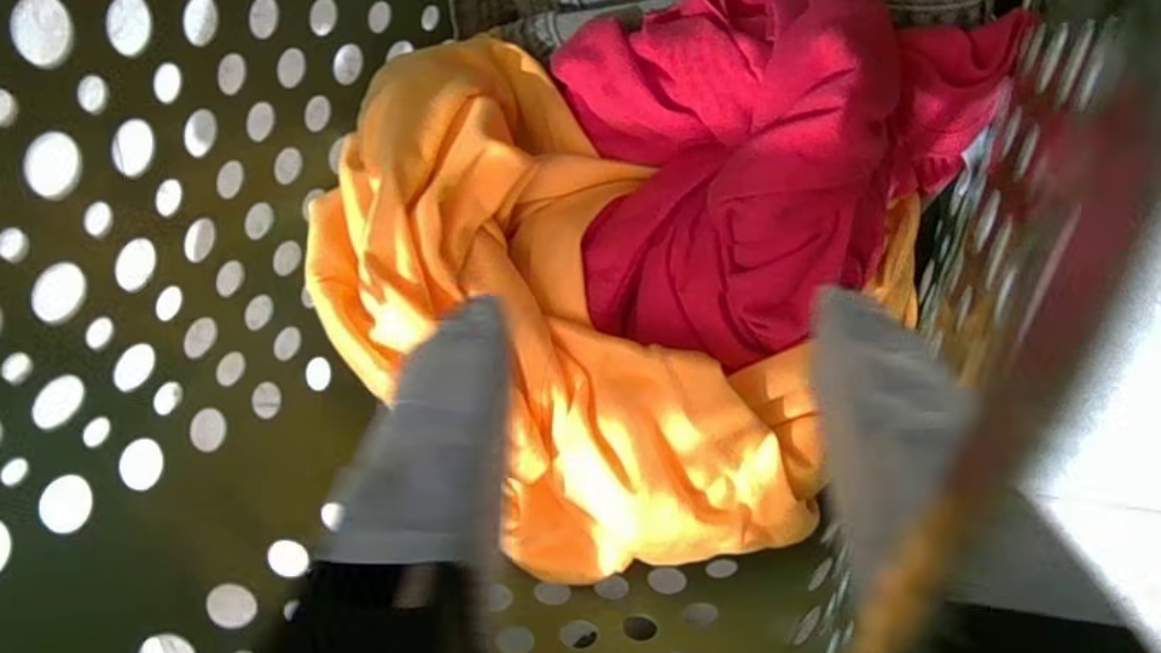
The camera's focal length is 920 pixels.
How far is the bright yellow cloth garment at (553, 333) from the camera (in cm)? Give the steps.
True size ≈ 20.4 cm
Edges: (360, 116), (747, 551)
Size in the image = sqrt((747 - 360)^2 + (551 - 116)^2) = 582 px
Depth = focal length * true size / size in the image = 920 * 20.4 / 582 = 32.2 cm
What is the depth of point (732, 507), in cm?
31.7
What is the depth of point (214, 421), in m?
0.283
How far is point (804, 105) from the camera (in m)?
0.285
